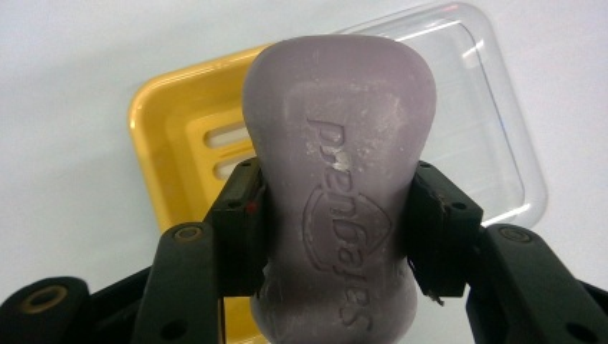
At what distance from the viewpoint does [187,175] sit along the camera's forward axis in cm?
16.0

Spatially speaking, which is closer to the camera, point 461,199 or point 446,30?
point 461,199

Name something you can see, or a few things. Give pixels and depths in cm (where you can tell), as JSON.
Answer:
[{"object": "yellow soap dish", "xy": [168, 135], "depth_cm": 15.4}, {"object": "purple soap bar", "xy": [337, 187], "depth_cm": 7.1}, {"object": "clear lid", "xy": [495, 135]}]

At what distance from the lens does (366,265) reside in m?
0.07

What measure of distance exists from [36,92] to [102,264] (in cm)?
10.2

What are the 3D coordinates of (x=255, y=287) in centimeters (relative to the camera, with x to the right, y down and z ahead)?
(-1.2, 2.8, 7.5)

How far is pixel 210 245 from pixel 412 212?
0.05 metres

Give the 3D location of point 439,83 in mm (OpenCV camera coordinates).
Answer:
(78, -51, 180)

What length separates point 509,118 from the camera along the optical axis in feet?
0.60

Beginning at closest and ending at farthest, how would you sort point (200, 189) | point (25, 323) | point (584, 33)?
1. point (25, 323)
2. point (200, 189)
3. point (584, 33)

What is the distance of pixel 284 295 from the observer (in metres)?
0.08

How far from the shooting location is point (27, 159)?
0.17 m

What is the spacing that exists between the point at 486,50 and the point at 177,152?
0.602ft

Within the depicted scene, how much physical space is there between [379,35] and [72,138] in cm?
18.2

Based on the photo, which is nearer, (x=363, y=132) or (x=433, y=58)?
(x=363, y=132)

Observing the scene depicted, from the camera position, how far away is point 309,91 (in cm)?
6.7

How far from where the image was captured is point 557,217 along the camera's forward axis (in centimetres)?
18.4

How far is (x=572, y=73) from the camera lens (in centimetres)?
18.5
